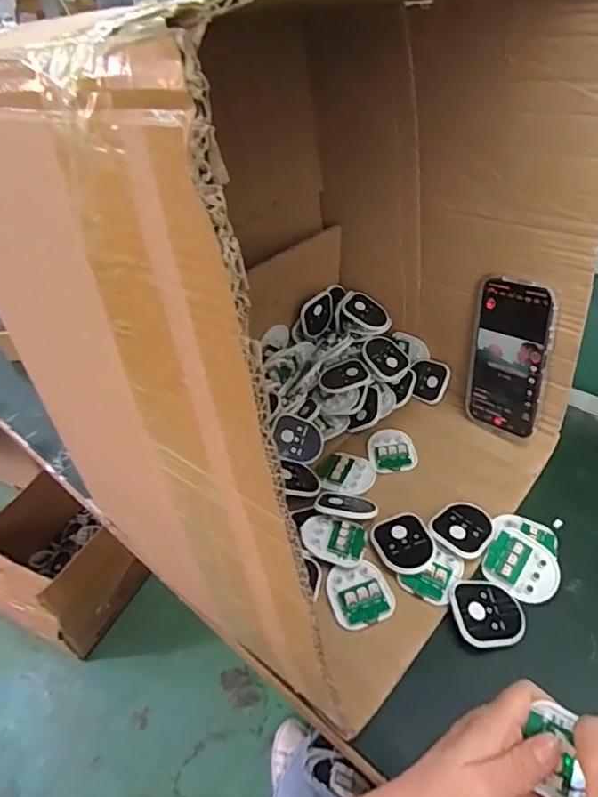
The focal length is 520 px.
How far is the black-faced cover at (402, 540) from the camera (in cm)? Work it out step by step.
Edges: (390, 518), (418, 573)
Real size parallel to the image plane ≈ 5.6 cm
Size in pixels = sqrt((418 - 390)^2 + (573 - 518)^2) = 62 px
Distance from the camera = focal length * real size / size in pixels = 520 * 5.6 / 62 = 47.0 cm
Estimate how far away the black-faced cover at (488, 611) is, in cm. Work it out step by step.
Edges: (451, 614), (525, 614)
Real size parallel to the image plane ≈ 6.0 cm
Size in pixels = 525 - 451 = 74 px
Distance from the camera = focal length * real size / size in pixels = 520 * 6.0 / 74 = 42.2 cm
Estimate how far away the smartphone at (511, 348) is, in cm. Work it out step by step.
Edges: (520, 280), (499, 431)
Real size parallel to the image plane ≈ 16.1 cm
Size in pixels = sqrt((520 - 499)^2 + (431 - 280)^2) = 152 px
Distance from the camera = focal length * real size / size in pixels = 520 * 16.1 / 152 = 55.1 cm
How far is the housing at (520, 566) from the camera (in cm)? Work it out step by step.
Edges: (487, 546), (557, 591)
Real size parallel to the image plane ≈ 7.2 cm
Size in pixels = sqrt((557 - 487)^2 + (591 - 546)^2) = 83 px
Distance from the camera = focal length * real size / size in pixels = 520 * 7.2 / 83 = 45.1 cm
